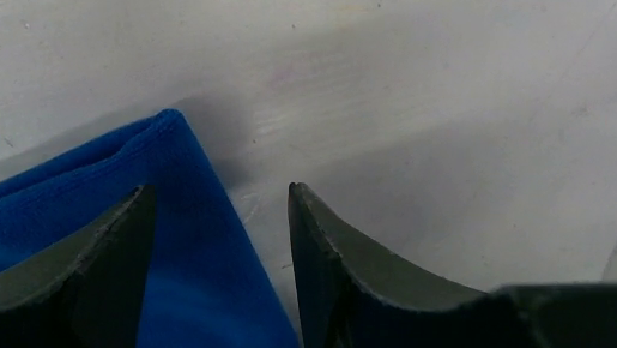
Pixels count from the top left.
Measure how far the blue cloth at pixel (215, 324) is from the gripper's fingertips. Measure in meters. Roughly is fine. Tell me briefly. The blue cloth at pixel (215, 324) is located 0.08m from the end effector's fingertips.
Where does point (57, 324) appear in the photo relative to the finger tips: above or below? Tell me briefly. In the photo, point (57, 324) is below the finger tips.
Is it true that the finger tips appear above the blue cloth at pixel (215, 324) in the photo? Yes.
